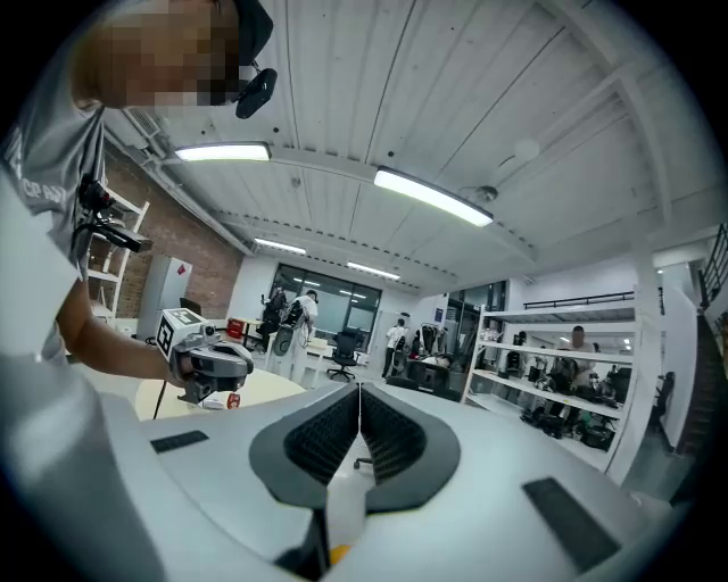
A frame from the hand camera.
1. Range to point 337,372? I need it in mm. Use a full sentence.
In camera coordinates, point 337,372 has a depth of 3779mm.
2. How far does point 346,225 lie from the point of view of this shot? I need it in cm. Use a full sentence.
Point 346,225 has a depth from the camera of 298.1cm.
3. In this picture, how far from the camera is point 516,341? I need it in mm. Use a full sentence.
The depth of point 516,341 is 2021mm.
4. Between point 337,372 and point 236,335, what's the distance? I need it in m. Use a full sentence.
In the real scene, point 337,372 and point 236,335 are separated by 3.202m, point to point.
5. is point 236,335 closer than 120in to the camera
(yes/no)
No.
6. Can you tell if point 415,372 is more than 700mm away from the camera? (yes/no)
Yes.
